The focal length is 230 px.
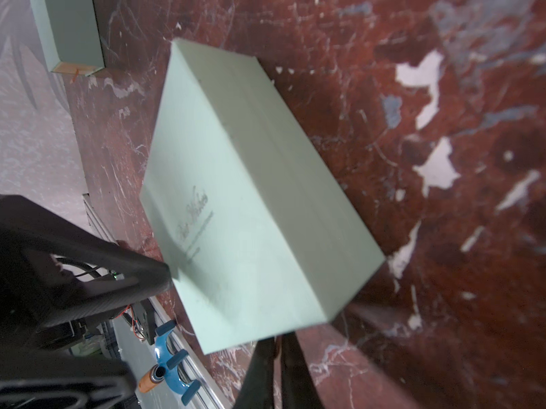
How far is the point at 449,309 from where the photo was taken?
6.8 centimetres

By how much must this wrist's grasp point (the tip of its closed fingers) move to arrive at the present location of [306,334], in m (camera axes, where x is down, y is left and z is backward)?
(0.009, -0.015, -0.019)

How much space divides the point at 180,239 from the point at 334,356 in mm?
86

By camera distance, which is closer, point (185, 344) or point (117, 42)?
point (117, 42)

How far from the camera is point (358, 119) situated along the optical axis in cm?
7.5

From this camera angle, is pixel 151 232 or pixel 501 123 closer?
pixel 501 123

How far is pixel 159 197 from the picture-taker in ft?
0.37

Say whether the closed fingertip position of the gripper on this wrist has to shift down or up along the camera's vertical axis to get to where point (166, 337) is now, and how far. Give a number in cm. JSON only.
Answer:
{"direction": "down", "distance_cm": 10.0}

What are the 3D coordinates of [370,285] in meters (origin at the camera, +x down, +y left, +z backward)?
(0.028, -0.036, -0.084)

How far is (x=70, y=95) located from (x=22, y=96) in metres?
0.14

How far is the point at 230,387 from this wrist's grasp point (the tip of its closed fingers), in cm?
14.1

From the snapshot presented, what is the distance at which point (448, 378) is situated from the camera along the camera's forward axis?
0.07 metres

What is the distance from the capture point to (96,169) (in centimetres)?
38.5

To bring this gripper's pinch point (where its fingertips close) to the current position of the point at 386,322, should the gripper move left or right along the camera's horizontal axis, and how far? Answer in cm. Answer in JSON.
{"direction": "right", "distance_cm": 3.9}

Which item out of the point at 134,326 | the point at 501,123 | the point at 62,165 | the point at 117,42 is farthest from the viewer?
the point at 62,165

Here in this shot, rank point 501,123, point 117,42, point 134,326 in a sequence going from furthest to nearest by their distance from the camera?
point 134,326 > point 117,42 > point 501,123

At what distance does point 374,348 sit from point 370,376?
0.01 meters

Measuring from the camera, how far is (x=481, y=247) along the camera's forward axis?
2.35 inches

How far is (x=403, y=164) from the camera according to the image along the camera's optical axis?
6.8 centimetres

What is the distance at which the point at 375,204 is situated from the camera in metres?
0.08

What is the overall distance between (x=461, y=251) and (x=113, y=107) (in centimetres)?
31.2

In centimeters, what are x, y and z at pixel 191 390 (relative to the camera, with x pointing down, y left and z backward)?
(17.6, 8.2, -23.4)

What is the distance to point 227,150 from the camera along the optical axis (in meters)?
0.07

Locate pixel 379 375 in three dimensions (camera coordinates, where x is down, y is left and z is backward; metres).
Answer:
(0.063, -0.042, -0.090)

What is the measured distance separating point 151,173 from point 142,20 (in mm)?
121

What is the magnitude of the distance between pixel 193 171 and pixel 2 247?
0.314 ft

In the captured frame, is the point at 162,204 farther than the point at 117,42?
No
